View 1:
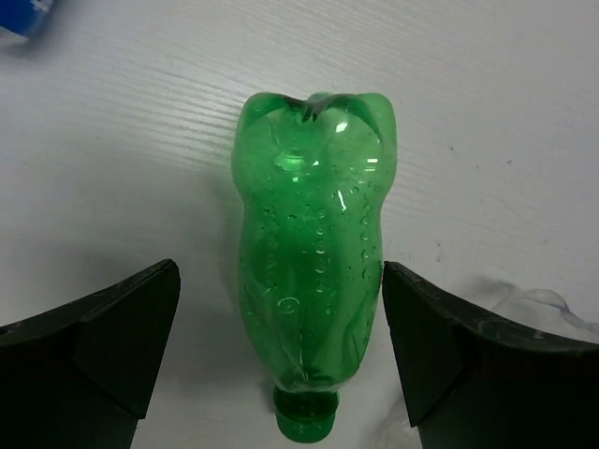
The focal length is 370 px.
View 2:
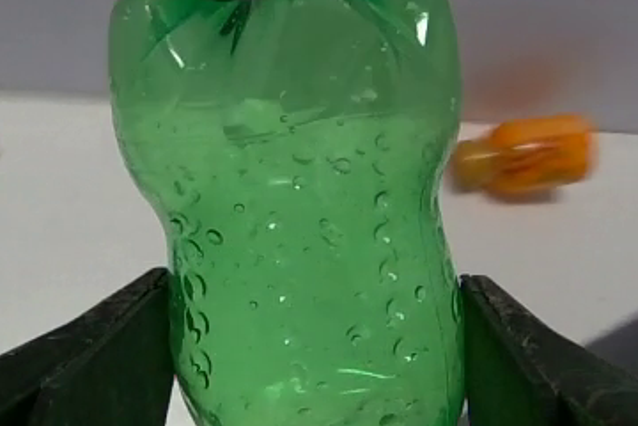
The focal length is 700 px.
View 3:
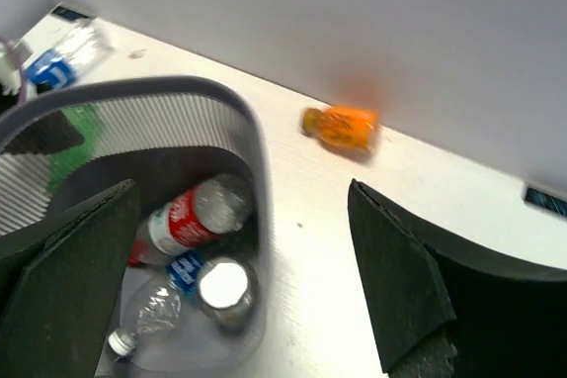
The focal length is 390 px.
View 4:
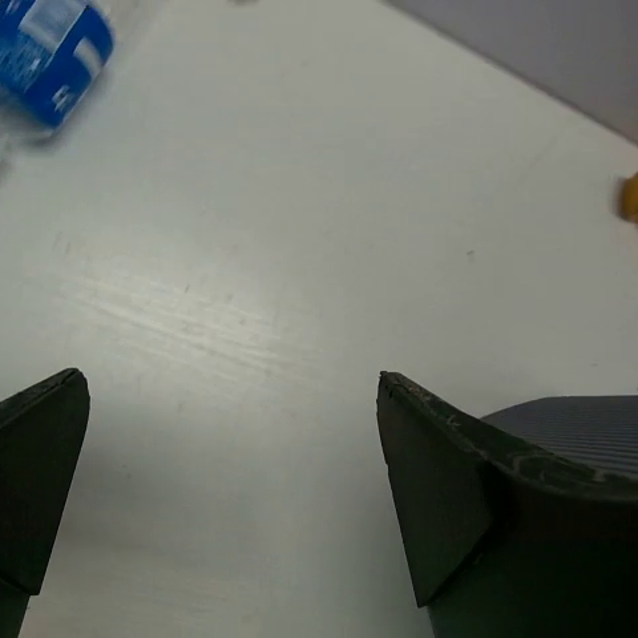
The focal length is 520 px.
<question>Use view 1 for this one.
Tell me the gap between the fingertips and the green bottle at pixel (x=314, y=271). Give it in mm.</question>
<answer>Around 25 millimetres</answer>
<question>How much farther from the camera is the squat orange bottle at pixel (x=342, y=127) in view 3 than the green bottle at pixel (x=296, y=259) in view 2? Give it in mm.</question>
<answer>455 millimetres</answer>
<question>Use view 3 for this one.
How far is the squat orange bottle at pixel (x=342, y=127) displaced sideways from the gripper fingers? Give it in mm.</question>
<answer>127 millimetres right</answer>
